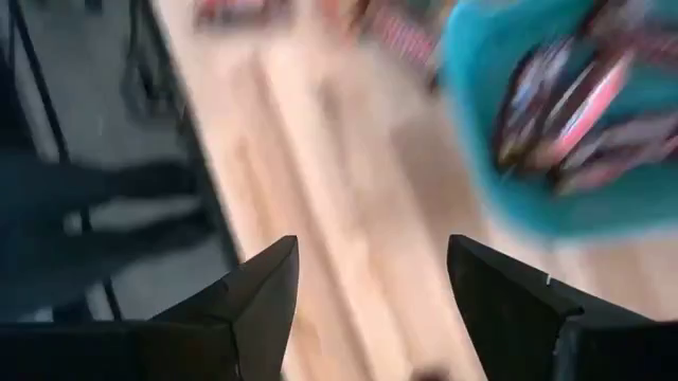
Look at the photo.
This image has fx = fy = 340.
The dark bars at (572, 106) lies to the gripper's right.
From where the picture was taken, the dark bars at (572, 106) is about 20.5 centimetres away.
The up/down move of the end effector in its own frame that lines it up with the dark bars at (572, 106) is 3.1 centimetres up.
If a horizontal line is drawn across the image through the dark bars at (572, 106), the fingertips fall below it.
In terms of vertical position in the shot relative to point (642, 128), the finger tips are further down.
